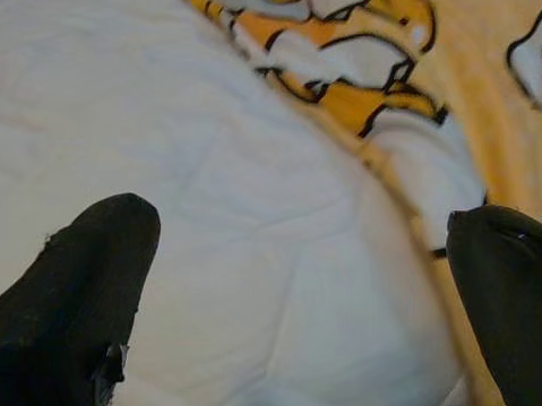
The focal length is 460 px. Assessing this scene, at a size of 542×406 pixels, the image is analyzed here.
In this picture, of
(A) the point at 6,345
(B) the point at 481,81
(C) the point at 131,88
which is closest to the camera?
(A) the point at 6,345

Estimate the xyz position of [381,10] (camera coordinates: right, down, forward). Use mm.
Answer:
(94, -162, 385)

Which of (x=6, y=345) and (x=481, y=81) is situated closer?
(x=6, y=345)

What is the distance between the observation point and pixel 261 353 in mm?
276

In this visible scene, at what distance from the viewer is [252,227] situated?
0.322m

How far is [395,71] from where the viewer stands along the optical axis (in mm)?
340

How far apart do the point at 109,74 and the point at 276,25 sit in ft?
0.549

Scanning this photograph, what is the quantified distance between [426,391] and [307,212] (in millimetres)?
136

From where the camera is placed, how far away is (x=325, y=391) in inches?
10.73

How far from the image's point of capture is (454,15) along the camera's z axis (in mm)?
407

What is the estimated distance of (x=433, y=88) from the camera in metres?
0.320

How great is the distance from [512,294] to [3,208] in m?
0.358

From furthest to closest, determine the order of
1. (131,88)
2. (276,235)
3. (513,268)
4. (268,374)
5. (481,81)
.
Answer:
1. (131,88)
2. (481,81)
3. (276,235)
4. (268,374)
5. (513,268)

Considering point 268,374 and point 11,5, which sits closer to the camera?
point 268,374

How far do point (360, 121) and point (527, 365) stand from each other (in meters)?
0.269

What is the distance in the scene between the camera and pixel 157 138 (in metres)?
0.381

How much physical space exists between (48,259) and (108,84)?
0.395m

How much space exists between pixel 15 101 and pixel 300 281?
0.321m

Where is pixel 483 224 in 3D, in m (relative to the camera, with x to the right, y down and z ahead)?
(0.042, 0.004, 0.091)

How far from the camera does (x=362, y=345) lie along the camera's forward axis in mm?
284

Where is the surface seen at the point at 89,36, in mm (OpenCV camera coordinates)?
(-193, -177, 488)

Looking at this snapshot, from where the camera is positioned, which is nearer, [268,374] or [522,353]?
[522,353]

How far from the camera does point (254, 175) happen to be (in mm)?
350
